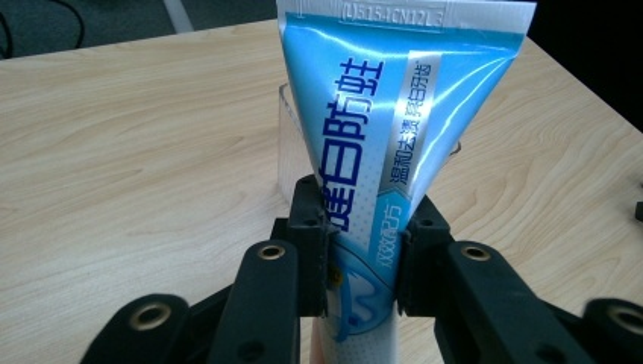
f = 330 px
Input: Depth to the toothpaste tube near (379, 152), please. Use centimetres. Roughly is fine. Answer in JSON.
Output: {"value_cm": 8}
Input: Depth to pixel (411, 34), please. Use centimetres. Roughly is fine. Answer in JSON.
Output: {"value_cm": 8}
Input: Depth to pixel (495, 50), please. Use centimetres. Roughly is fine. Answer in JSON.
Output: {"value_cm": 8}
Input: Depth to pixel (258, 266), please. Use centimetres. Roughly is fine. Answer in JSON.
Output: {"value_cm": 7}
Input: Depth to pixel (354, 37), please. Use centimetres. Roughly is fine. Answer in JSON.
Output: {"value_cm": 8}
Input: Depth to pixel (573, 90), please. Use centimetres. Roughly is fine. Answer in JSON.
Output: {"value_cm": 50}
